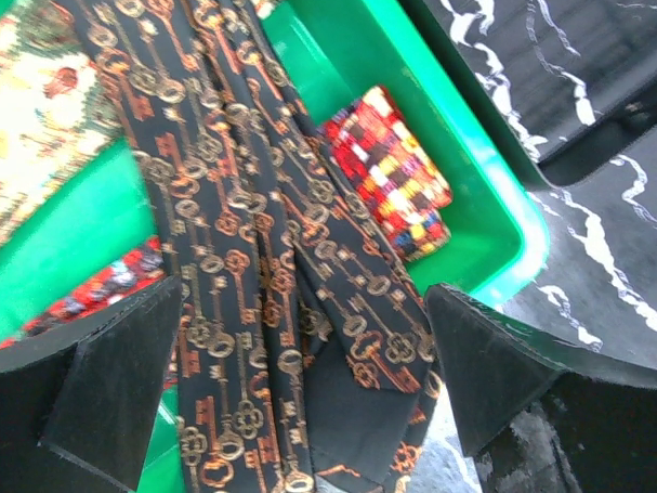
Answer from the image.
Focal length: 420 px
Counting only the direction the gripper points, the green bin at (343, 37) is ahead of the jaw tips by 10.2 cm.
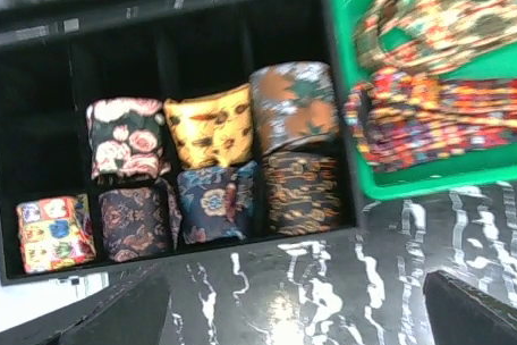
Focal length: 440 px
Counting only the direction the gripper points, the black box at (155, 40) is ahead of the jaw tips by 33.9 cm.
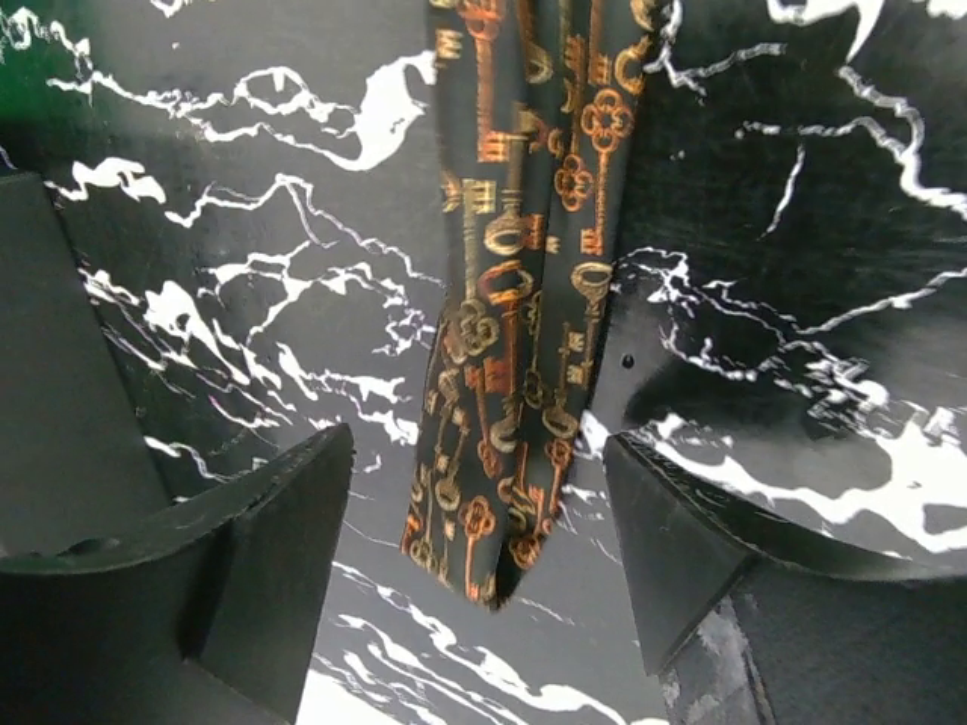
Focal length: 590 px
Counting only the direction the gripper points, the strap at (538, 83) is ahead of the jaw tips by 3.2 cm.
